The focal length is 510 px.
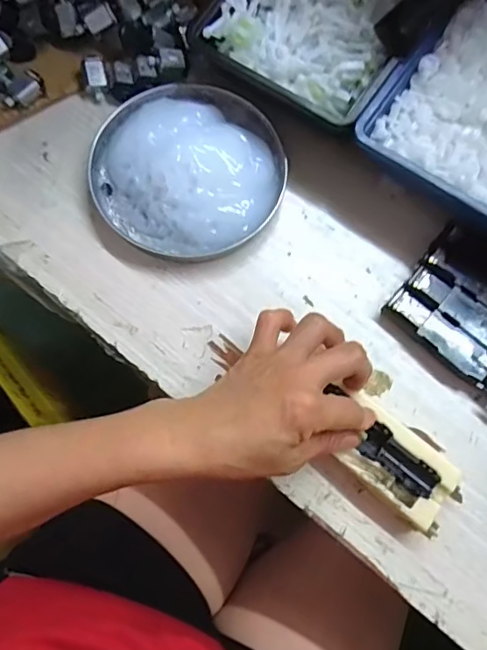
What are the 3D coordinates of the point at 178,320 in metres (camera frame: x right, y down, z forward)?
(-0.047, -0.003, 0.369)

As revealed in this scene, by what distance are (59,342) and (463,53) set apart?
1000 millimetres

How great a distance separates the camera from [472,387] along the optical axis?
0.360m

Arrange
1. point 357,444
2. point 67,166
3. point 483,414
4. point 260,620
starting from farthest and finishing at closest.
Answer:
point 260,620
point 67,166
point 483,414
point 357,444

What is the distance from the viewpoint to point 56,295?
373mm

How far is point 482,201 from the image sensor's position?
339mm

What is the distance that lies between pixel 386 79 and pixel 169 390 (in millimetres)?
265

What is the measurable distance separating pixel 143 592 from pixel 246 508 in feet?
0.579

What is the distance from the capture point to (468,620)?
12.80 inches

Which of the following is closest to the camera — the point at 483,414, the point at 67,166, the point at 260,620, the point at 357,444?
the point at 357,444

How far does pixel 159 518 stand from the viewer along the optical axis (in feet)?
1.490

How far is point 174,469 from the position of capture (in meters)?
0.274

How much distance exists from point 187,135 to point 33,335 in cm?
85.5

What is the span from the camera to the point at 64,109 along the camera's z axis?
41.7 cm

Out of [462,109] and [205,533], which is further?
[205,533]

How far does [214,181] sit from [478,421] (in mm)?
253

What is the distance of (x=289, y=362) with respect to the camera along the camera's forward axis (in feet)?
0.975

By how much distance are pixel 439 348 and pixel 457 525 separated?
0.118 meters

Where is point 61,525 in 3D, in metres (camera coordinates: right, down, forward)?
(-0.182, 0.201, 0.512)

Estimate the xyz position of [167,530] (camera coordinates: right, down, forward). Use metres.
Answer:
(-0.067, 0.182, 0.454)

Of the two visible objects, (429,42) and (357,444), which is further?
(429,42)

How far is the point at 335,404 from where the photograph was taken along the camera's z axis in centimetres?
28.4
